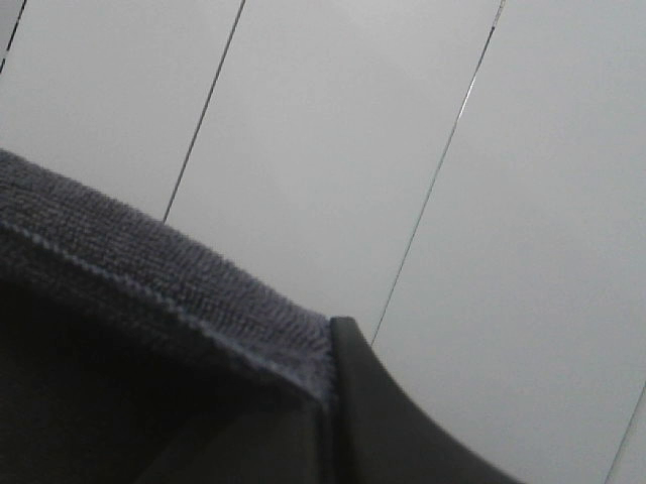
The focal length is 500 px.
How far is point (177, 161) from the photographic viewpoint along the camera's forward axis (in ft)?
2.76

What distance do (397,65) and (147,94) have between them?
0.41m

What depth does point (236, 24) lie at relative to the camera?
2.693 ft

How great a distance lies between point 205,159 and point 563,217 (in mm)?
569

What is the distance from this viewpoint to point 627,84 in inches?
29.67

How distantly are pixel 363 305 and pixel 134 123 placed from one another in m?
0.48

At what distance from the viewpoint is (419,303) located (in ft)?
2.61

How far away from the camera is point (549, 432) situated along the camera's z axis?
2.473 feet

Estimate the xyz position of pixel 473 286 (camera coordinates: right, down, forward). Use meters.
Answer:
(0.233, 0.096, 0.784)

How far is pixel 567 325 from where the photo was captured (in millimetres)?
766

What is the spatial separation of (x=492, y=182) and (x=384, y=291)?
239 mm

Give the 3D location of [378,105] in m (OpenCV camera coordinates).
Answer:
(0.087, -0.189, 0.799)

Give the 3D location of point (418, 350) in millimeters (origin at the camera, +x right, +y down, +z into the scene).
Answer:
(149, 196, 790)

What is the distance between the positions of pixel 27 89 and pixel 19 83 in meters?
0.02

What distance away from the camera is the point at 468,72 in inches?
30.75

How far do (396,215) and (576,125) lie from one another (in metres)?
0.30

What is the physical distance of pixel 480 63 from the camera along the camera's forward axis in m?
0.78

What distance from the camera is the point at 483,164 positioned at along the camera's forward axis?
0.78 meters
